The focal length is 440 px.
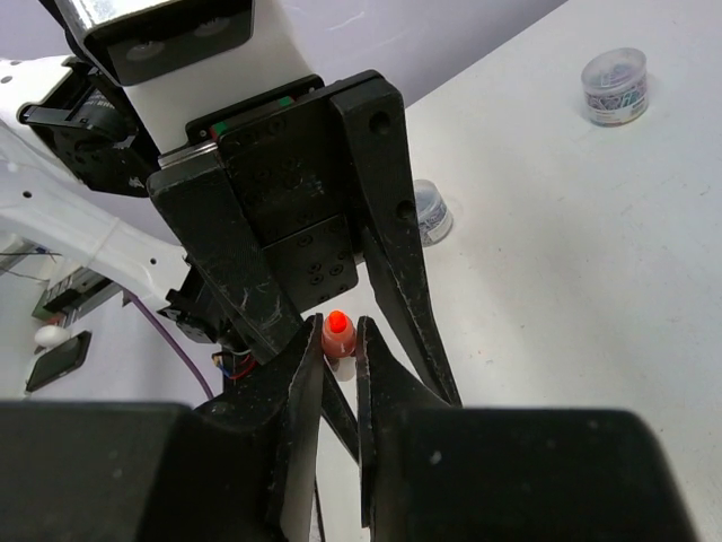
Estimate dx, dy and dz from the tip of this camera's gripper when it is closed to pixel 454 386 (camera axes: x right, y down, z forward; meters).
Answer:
(0.042, 0.025, 0.019)

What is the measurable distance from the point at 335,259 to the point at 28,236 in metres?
0.363

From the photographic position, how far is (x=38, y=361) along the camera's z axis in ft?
2.899

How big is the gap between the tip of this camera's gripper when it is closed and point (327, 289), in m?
0.057

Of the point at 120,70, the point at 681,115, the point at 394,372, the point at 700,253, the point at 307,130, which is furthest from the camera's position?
the point at 681,115

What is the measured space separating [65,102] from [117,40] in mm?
185

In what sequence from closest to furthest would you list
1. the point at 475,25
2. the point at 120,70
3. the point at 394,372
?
1. the point at 394,372
2. the point at 120,70
3. the point at 475,25

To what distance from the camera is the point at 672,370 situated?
330 millimetres

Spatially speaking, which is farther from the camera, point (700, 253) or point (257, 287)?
point (700, 253)

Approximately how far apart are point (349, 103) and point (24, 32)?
649 mm

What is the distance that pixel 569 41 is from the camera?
0.585 metres

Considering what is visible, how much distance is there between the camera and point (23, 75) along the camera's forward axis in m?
0.262

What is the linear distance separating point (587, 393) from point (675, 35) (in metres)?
0.433

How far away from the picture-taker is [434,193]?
19.32 inches

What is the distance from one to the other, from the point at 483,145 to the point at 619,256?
239 mm

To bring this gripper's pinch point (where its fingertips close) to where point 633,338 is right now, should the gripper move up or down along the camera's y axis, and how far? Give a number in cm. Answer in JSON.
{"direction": "down", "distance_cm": 3.3}

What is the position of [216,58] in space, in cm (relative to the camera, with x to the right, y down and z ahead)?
(-4.4, -6.7, 13.3)

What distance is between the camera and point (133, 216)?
0.775 meters

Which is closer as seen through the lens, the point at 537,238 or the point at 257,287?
the point at 257,287

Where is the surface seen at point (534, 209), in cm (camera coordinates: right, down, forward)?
(18.6, -7.3, 47.3)

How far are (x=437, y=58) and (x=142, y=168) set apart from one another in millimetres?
593

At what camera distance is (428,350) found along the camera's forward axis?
161mm

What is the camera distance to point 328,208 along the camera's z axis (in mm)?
171

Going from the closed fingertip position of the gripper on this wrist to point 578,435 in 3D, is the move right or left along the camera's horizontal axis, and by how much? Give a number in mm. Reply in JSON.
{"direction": "right", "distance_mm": 23}

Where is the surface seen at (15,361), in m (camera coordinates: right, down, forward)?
(-0.720, 0.175, 0.908)

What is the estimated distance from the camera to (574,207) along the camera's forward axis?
1.473 feet

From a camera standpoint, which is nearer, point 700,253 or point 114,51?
point 114,51
